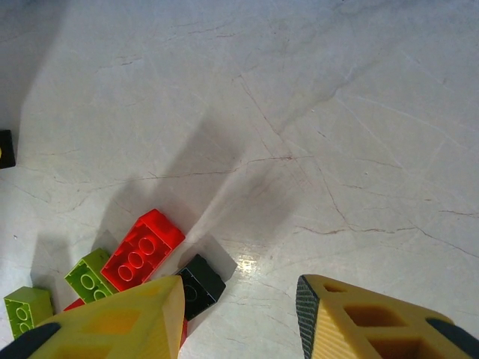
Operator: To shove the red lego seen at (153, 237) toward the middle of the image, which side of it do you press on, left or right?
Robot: left
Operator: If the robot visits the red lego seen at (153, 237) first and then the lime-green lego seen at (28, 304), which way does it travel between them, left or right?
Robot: left
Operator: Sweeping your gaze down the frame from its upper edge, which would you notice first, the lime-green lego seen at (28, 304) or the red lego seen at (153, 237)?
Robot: the red lego
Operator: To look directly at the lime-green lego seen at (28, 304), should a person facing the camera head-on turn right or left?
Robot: right
